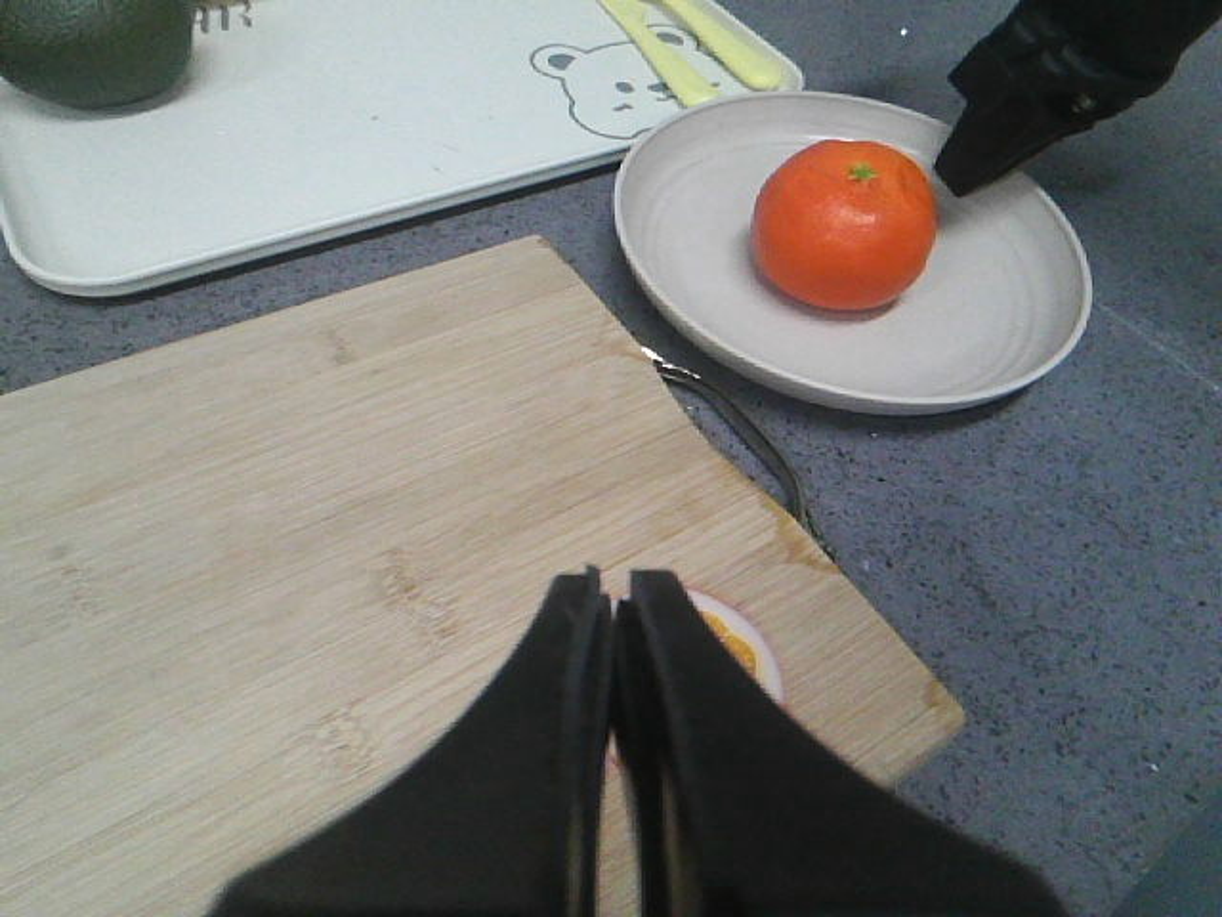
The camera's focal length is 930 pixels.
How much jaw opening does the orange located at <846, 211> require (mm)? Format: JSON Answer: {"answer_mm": 71}
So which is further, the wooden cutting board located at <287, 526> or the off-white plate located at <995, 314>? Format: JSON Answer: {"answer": "off-white plate"}
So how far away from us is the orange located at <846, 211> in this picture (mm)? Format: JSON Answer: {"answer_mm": 357}
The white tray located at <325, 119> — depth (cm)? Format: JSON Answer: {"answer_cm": 43.9}
